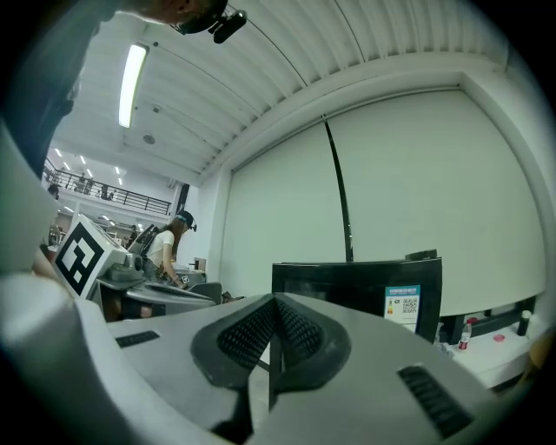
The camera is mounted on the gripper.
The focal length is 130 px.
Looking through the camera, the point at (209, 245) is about 175.2cm away.
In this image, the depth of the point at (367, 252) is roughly 79.4cm.
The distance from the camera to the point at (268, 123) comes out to 136.4cm.
